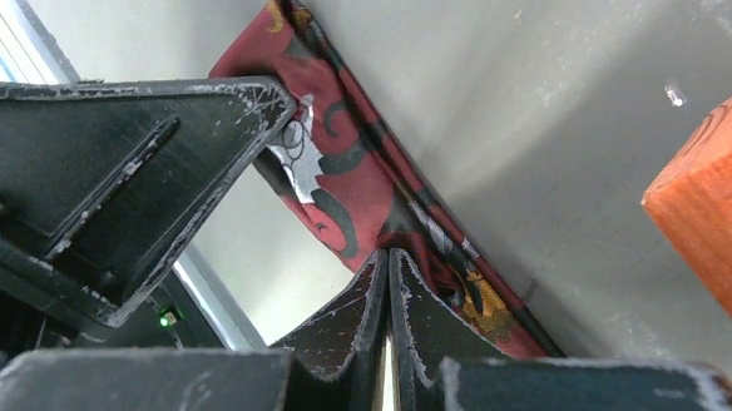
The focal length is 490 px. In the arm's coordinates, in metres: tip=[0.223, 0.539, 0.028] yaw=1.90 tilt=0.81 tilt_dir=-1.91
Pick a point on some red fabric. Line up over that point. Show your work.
Red fabric: pixel (335, 166)
Where the gripper would land: (413, 246)
Offset right in the image: about -0.021 m
Offset up in the image: about 0.026 m
Image right, in the arm's axes = (cos(yaw), sin(yaw)) = (cos(1.90), sin(1.90)) = (-0.323, 0.946)
Image up, in the arm's axes = (-sin(yaw), cos(yaw)) = (-0.946, -0.323)
Move = offset right * image right + offset up * image up = -0.021 * (-0.323, 0.946) + 0.026 * (-0.946, -0.323) = (-0.018, -0.028) m
Target = tip + move = (0.223, 0.539) + (-0.018, -0.028) = (0.205, 0.511) m
Length of the move = sqrt((-0.018)^2 + (-0.028)^2) = 0.033 m
Lined up before the move (within 0.02 m)? 0.033 >= 0.02, so no
